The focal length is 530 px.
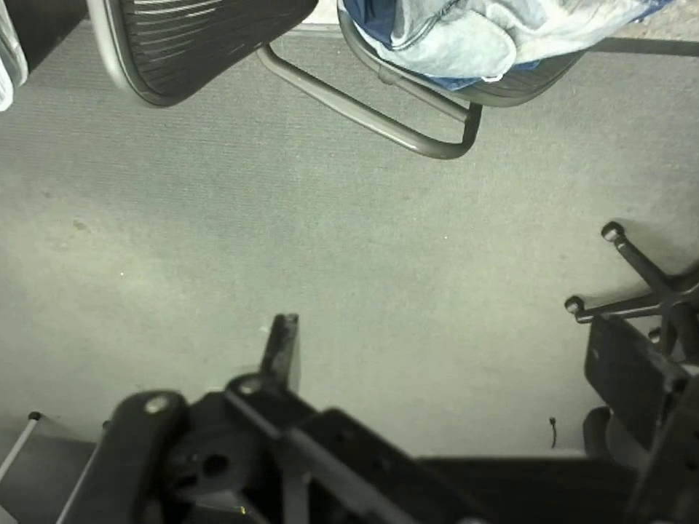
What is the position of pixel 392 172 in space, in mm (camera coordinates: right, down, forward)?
(111, -231, 1386)

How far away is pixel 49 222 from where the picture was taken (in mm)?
1711

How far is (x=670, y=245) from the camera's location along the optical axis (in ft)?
4.608

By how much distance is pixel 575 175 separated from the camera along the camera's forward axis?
1.310 m

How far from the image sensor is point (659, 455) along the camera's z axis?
89 mm

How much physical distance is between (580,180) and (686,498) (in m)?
1.367

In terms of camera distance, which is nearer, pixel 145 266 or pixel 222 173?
pixel 222 173

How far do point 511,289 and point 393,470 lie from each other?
1.587 m

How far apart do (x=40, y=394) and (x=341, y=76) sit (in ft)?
7.355

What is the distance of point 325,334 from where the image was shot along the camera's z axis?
6.173 feet

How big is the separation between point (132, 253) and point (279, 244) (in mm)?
520

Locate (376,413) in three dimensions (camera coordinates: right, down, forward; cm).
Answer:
(10.8, 62.1, 218.4)

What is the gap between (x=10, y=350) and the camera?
2.298 meters

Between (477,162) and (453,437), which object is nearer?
(477,162)

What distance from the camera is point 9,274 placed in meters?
1.928

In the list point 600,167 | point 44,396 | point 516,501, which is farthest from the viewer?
point 44,396

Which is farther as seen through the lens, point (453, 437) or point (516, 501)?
point (453, 437)

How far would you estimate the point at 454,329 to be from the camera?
1.756 metres

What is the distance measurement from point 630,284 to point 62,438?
9.265 ft

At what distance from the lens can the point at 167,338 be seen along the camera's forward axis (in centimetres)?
204.9

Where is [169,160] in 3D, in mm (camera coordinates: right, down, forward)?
(-499, -281, 1469)

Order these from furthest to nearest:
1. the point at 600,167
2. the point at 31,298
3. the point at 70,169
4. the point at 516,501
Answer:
the point at 31,298 → the point at 70,169 → the point at 600,167 → the point at 516,501

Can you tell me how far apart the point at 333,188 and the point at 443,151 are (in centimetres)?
64.4
